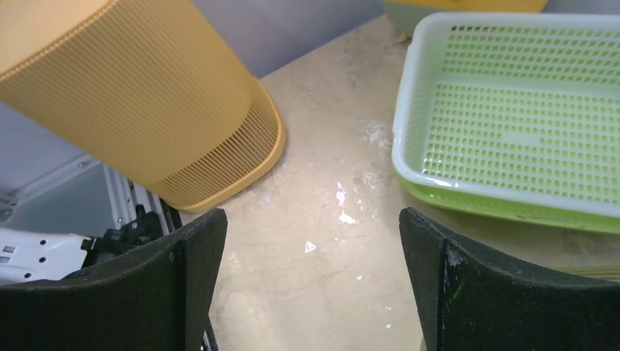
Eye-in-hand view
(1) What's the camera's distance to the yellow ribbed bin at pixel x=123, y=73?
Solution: 31.3 cm
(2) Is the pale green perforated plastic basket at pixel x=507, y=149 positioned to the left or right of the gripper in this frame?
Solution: right
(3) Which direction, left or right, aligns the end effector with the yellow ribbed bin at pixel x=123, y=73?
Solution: left
